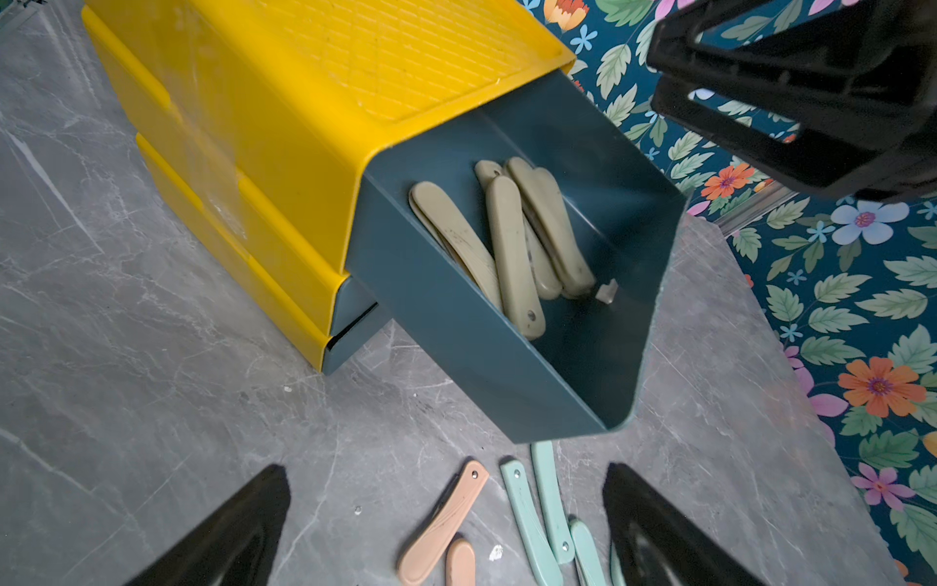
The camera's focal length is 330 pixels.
To center the teal knife located at (558, 533) on the gripper's axis, what sideways and vertical motion is required? 9.3cm right, 21.9cm down
Sighting down the gripper, is the drawer located at (558, 385) within 2cm of that line? Return a boolean. false
would 6cm of forward travel leave the gripper short of the drawer located at (558, 385)
Return a boolean. false
